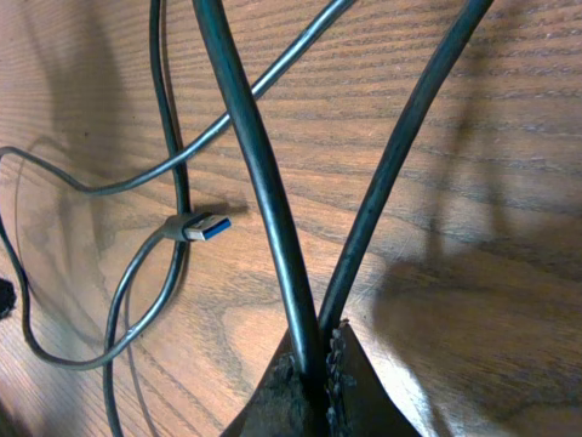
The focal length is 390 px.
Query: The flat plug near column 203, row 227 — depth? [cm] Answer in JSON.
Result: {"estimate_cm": 15.1}
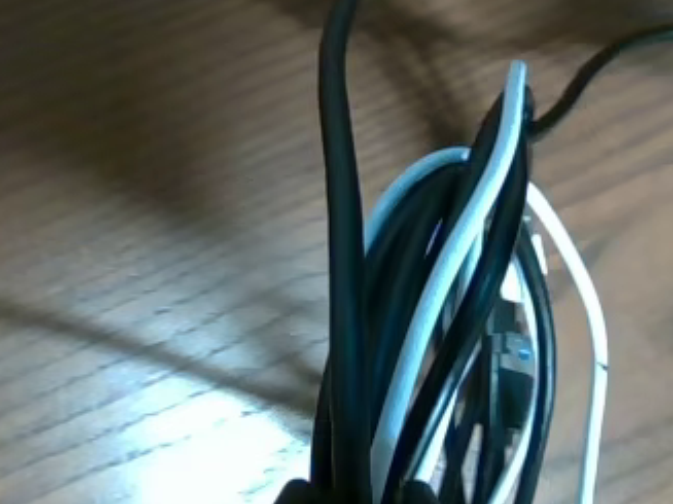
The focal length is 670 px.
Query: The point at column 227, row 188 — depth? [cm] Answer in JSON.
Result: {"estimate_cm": 17.8}
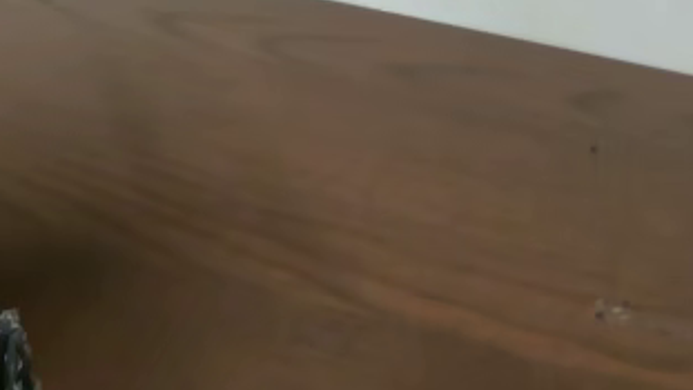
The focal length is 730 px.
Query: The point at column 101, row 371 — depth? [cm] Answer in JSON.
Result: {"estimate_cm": 29.7}
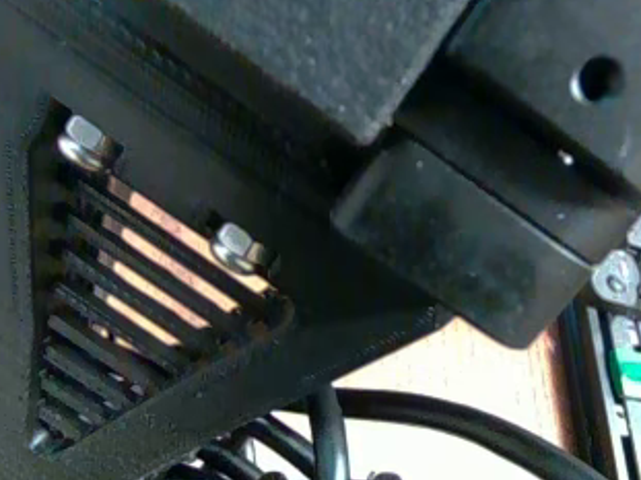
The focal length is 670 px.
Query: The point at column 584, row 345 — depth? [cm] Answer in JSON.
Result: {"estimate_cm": 30.8}
